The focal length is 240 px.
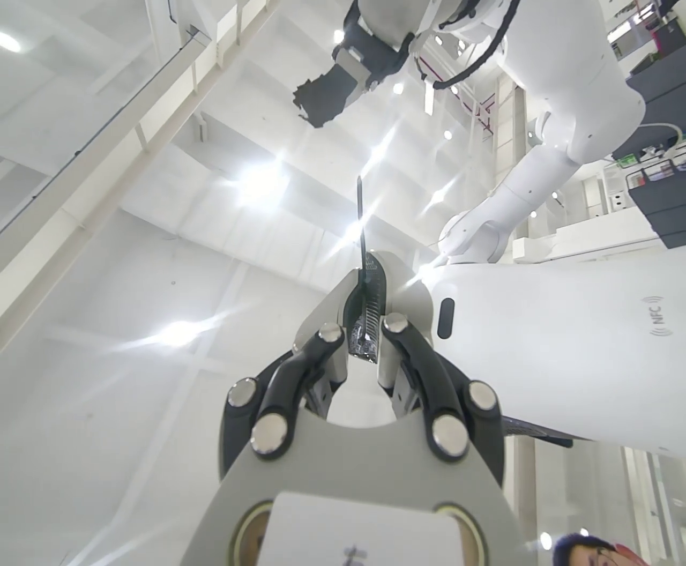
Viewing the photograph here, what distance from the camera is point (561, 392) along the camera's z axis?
268mm

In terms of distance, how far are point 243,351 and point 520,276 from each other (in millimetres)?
5315

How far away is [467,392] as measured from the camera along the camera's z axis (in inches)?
2.78

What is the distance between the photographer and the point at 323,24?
212.63 inches

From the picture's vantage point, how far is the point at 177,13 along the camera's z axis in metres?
3.92

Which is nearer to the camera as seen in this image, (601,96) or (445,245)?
(601,96)

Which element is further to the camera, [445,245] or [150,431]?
[150,431]

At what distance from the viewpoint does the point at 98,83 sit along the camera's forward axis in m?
3.60

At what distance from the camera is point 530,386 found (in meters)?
0.29

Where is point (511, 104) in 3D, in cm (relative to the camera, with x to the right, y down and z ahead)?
(344.4, -374.5, 558.5)

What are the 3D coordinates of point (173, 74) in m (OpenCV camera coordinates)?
(-3.072, -3.074, 3.874)

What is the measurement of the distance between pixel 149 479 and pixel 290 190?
5482mm

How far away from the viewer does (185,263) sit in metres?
4.51

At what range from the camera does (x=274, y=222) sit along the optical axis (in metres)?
5.30

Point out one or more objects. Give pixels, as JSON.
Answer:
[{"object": "black zip tie", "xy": [360, 217]}]

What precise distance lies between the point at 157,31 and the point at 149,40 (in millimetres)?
211

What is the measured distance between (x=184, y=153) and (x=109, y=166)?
4.612 ft

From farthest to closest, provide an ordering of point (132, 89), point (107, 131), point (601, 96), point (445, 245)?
point (132, 89)
point (107, 131)
point (445, 245)
point (601, 96)
